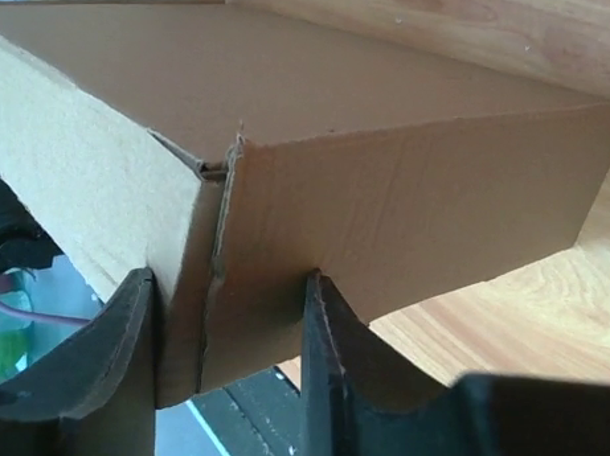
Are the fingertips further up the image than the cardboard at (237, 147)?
No.

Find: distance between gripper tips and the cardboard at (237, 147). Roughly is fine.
5 centimetres.

